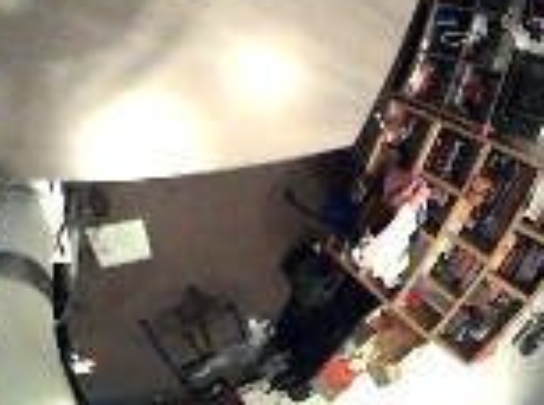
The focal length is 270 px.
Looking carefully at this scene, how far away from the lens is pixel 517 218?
1276 mm

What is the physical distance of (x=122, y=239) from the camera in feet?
4.328

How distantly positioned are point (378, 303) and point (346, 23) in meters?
2.380

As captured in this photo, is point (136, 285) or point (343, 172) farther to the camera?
point (343, 172)

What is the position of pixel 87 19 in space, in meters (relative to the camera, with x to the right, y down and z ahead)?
(-0.186, -0.154, 0.185)

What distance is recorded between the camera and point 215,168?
1.243 feet

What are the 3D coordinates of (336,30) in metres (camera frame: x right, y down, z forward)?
(0.096, -0.251, 0.331)

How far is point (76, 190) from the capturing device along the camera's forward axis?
61.0cm

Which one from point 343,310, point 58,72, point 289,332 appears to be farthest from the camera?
point 289,332

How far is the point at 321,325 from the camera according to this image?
261.9 cm

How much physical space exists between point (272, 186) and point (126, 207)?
82.4 centimetres

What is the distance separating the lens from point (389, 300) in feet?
6.887

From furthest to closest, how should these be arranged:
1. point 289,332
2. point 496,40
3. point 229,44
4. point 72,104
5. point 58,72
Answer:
point 289,332 > point 496,40 > point 229,44 > point 72,104 > point 58,72

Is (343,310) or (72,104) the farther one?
(343,310)

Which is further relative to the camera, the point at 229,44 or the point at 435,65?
the point at 435,65

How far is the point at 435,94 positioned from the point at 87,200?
2.171 meters

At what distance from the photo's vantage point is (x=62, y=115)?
233 mm

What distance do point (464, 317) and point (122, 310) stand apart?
2.275 metres

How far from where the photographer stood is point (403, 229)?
133.0 cm

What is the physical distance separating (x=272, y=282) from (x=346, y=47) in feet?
7.331

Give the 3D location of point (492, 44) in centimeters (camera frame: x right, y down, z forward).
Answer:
(165.1, -101.4, 132.6)

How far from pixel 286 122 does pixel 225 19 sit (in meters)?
0.184

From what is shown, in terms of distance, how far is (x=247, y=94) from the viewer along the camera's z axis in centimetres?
32.9
